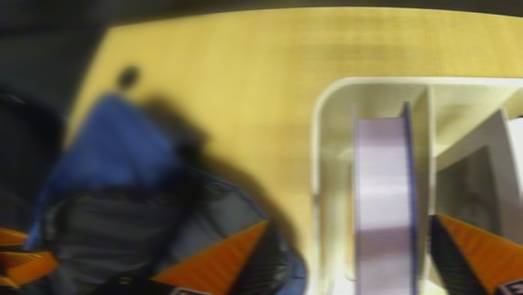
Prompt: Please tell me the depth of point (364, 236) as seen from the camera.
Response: 0.15 metres

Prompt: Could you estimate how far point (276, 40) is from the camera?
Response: 0.43 metres

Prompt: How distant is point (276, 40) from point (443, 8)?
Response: 0.28 metres

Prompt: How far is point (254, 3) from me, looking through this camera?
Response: 0.43 metres

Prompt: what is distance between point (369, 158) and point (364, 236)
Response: 0.05 metres

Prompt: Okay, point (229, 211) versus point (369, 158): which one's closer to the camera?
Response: Point (369, 158)

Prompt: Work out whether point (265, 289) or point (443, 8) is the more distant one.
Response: Point (443, 8)

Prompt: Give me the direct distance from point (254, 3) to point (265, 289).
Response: 0.45 metres

